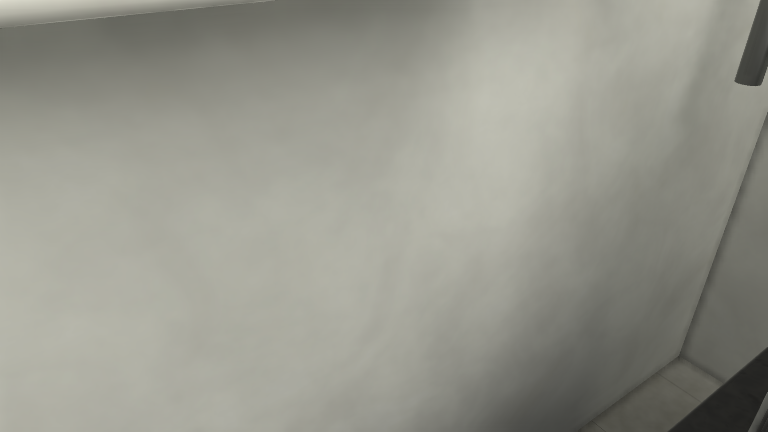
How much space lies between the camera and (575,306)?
191.5 centimetres

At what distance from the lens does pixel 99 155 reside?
0.811m

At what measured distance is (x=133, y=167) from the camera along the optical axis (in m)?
0.846

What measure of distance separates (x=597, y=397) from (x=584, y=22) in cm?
170.6

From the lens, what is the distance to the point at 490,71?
1204 mm

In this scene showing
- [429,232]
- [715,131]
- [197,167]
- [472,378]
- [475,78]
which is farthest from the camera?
[715,131]

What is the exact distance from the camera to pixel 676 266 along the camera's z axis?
90.71 inches

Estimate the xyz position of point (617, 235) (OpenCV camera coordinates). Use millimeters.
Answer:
(785, 66, 1876)

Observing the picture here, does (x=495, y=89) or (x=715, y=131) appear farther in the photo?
(x=715, y=131)

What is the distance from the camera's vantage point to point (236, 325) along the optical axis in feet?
3.573

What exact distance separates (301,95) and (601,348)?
5.754 ft

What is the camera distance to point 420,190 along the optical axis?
48.48 inches

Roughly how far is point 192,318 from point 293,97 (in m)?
0.442

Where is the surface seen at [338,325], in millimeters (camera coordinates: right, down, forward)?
(-103, 247, 1259)

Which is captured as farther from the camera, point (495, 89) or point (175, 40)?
point (495, 89)

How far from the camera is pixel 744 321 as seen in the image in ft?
8.197

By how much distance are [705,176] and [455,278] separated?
1.251 meters

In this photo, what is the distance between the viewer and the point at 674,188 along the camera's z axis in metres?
1.982

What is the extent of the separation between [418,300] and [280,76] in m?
0.693

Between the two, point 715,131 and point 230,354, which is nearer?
point 230,354

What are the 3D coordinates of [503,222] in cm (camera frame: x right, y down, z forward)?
(31.3, 1.7, 146.4)

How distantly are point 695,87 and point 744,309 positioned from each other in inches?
49.41

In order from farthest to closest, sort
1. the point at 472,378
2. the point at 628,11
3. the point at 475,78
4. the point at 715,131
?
the point at 715,131, the point at 472,378, the point at 628,11, the point at 475,78
